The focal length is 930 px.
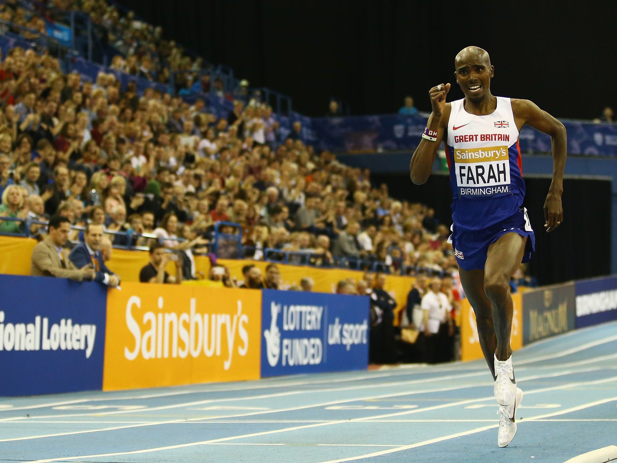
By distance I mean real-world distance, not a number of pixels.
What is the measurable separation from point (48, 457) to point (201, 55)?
29.9 metres

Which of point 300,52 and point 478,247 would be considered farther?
point 300,52

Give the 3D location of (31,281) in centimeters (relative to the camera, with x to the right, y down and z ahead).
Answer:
(-306, 55, 1030)

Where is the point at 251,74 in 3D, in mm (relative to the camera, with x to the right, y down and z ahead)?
(-2098, -5827, 34594)

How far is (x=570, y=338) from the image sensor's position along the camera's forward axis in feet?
81.7

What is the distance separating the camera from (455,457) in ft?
16.8

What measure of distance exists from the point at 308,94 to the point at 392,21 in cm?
407

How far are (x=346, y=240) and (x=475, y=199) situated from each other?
536 inches

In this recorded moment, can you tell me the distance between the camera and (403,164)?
104 ft

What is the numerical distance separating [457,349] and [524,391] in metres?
8.82

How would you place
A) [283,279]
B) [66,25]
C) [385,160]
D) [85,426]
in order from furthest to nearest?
1. [385,160]
2. [66,25]
3. [283,279]
4. [85,426]

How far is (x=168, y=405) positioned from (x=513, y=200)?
490 centimetres

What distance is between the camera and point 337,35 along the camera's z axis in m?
35.3

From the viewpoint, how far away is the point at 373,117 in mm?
31264

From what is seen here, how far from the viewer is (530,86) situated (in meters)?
34.8

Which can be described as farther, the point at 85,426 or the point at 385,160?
the point at 385,160

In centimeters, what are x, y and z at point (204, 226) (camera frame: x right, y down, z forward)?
(-163, -8, 1464)

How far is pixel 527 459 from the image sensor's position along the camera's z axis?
495 centimetres

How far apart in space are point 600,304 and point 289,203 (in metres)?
13.2

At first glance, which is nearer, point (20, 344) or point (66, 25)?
point (20, 344)

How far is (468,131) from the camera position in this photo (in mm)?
5974

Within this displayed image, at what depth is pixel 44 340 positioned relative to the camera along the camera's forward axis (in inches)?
412

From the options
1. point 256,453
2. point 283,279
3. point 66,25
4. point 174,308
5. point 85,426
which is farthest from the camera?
point 66,25
